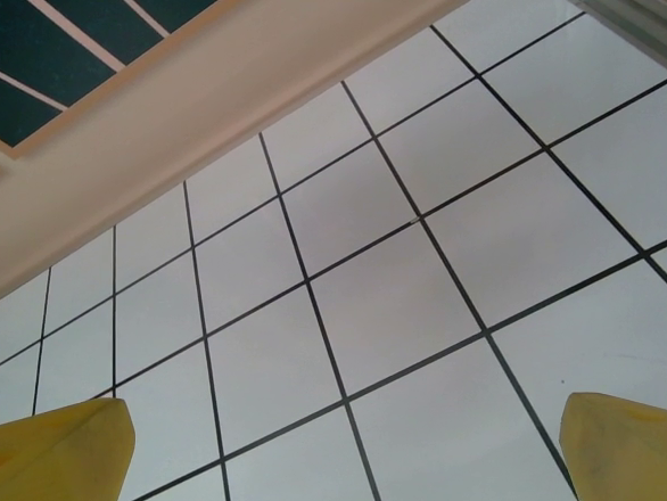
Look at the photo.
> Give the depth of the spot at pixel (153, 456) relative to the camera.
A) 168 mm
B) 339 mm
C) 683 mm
B) 339 mm
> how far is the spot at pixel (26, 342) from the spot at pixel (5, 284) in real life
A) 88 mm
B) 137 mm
B) 137 mm
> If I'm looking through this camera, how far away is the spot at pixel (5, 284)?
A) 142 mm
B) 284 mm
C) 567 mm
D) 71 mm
C) 567 mm
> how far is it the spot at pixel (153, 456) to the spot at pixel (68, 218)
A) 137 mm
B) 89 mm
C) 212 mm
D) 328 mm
D) 328 mm
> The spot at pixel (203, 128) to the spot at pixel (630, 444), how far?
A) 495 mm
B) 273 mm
A) 495 mm
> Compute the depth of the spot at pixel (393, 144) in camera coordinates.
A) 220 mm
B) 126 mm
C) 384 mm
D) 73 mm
C) 384 mm
